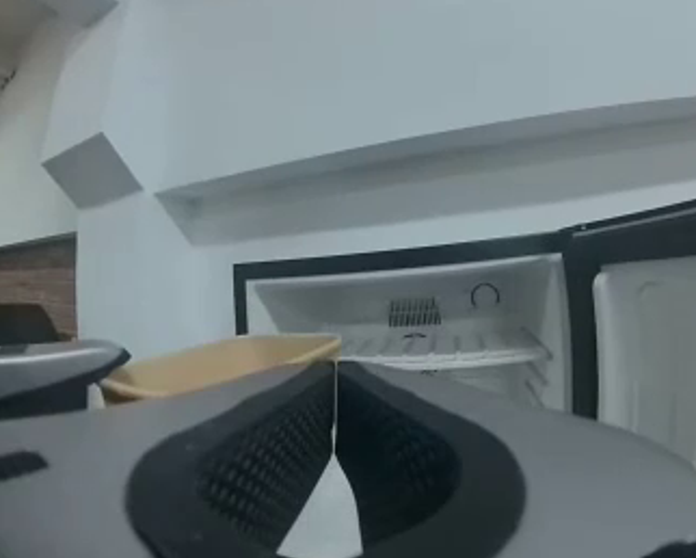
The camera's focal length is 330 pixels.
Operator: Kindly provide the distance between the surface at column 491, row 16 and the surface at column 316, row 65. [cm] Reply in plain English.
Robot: Straight line: 42 cm.
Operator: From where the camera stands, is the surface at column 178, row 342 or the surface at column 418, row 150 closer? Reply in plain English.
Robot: The surface at column 418, row 150 is closer to the camera.
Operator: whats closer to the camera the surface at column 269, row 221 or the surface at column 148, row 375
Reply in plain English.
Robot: I'd say the surface at column 148, row 375.
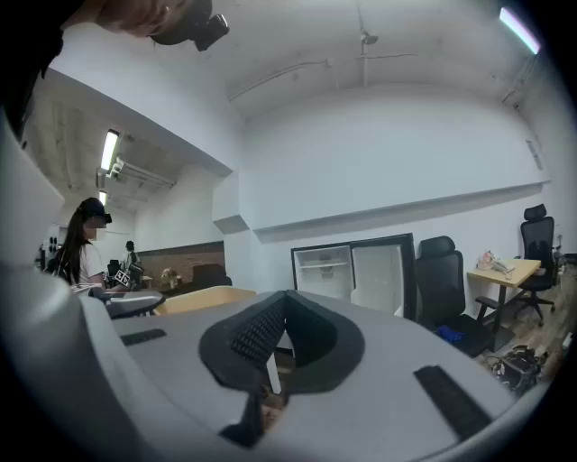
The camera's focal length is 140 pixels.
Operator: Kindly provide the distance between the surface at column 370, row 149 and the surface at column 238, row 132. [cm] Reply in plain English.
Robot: Straight line: 157 cm.
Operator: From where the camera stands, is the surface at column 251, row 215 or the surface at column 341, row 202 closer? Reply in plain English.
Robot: The surface at column 341, row 202 is closer to the camera.
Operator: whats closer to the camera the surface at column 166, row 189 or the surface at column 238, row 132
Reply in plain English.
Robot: I'd say the surface at column 238, row 132.
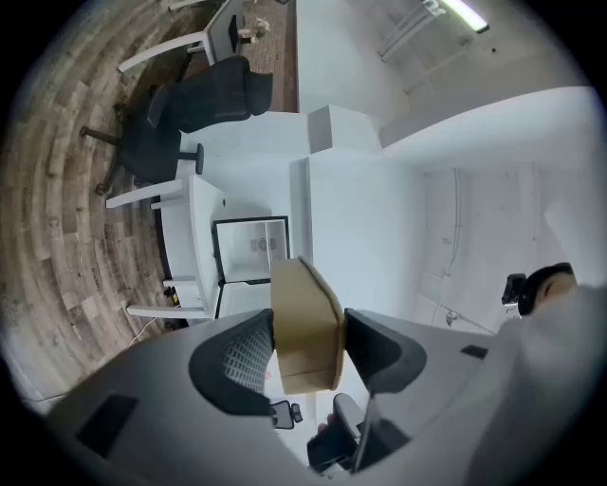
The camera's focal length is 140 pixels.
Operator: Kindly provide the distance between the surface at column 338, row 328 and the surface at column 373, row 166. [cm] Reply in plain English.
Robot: Straight line: 156 cm.
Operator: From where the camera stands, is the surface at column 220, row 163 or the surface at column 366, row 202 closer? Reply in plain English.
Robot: The surface at column 220, row 163 is closer to the camera.
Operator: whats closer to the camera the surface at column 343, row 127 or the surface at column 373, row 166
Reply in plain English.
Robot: I'd say the surface at column 343, row 127.
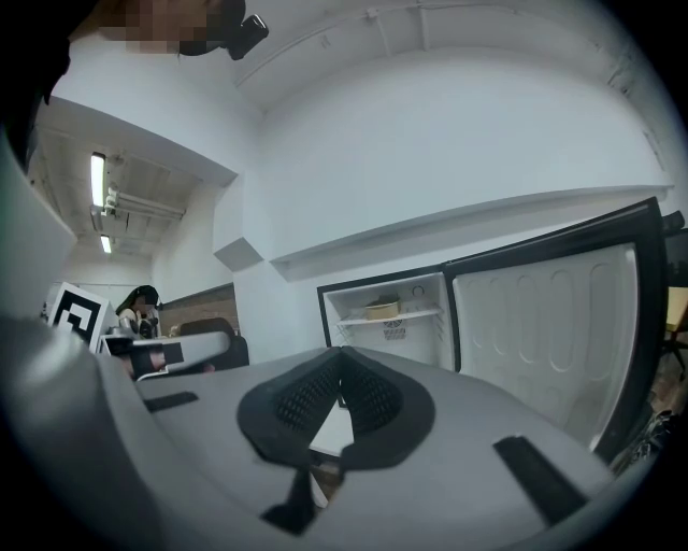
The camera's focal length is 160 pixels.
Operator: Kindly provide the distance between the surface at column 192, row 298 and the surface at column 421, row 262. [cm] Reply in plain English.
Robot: Straight line: 276 cm.
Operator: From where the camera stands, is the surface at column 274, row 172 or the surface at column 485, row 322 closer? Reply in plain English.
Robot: The surface at column 485, row 322 is closer to the camera.
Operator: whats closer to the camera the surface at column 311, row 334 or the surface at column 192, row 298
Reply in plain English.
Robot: I'd say the surface at column 311, row 334.
